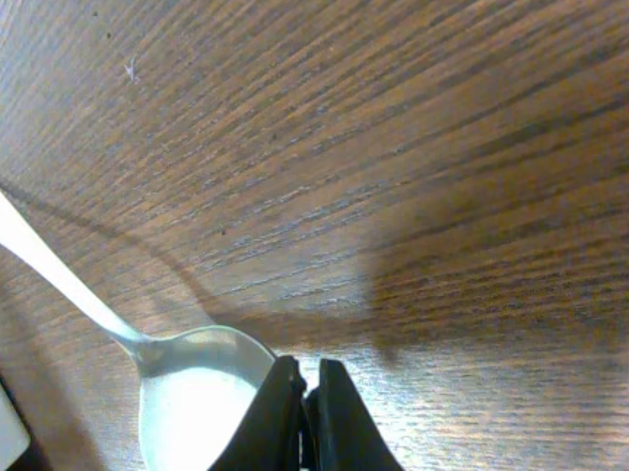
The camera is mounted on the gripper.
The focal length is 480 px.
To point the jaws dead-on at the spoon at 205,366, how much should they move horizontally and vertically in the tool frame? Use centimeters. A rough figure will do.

Left by 3 centimeters / down by 3 centimeters

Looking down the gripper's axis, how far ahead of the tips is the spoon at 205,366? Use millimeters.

34 millimeters

